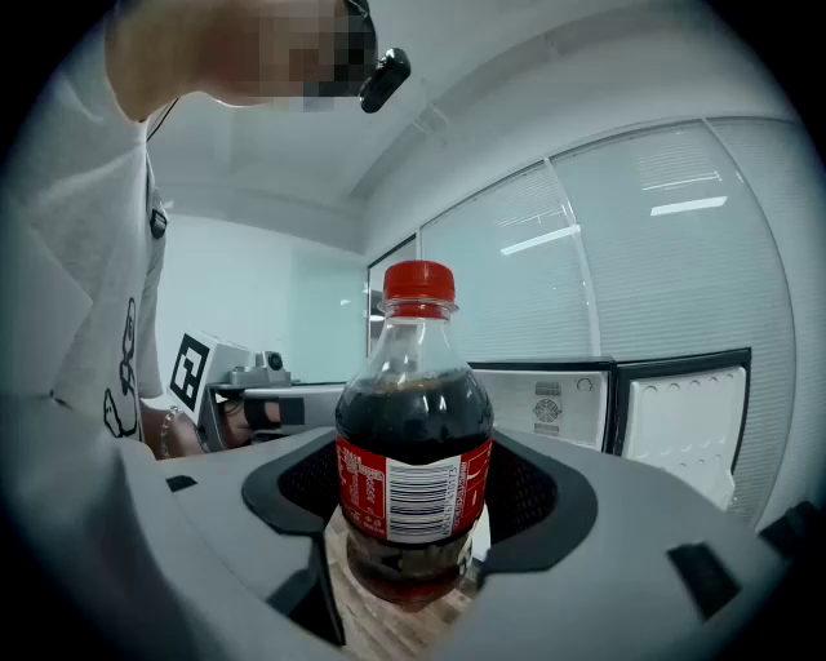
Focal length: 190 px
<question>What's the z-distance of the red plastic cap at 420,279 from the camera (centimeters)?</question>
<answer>8.3 cm</answer>
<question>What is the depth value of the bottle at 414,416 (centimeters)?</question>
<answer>6.7 cm</answer>
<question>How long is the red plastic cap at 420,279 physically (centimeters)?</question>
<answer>3.2 cm</answer>
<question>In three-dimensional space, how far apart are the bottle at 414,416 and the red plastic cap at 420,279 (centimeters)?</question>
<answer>5.6 cm</answer>
